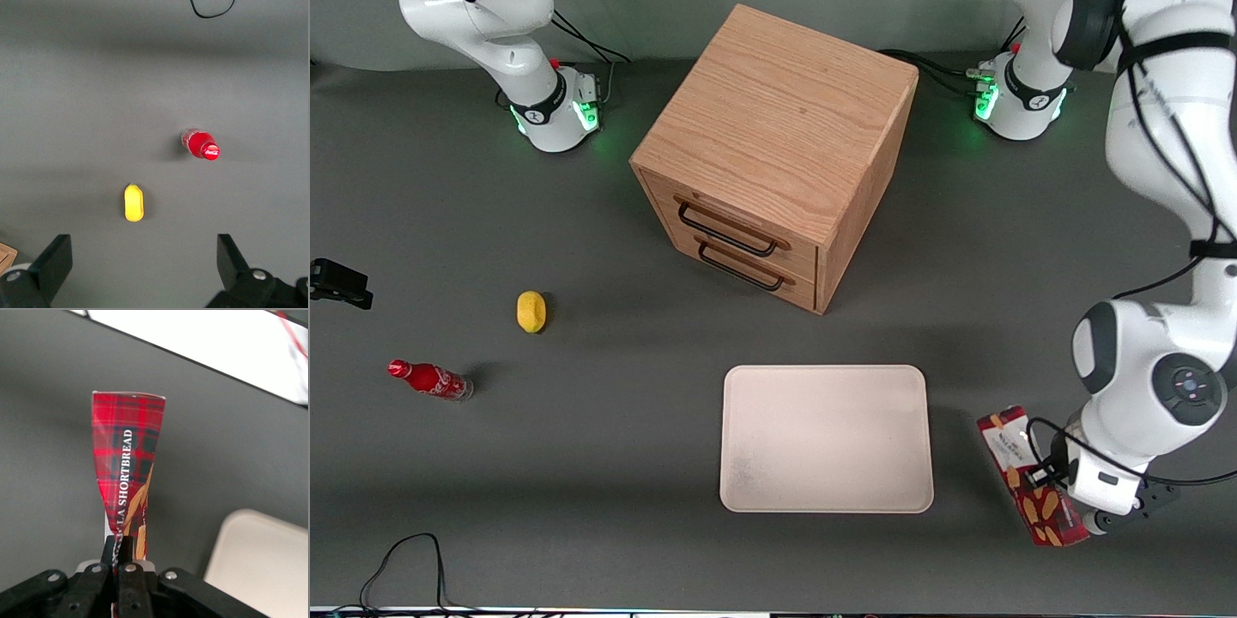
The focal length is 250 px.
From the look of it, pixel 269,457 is 341 mm from the camera.
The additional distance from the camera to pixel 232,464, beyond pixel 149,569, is 202 mm.
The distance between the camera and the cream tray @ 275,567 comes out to 338 mm.
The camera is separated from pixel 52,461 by 296 mm.
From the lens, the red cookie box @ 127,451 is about 137 mm away.
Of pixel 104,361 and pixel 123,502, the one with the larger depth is pixel 104,361.
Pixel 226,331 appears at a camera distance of 335 mm.
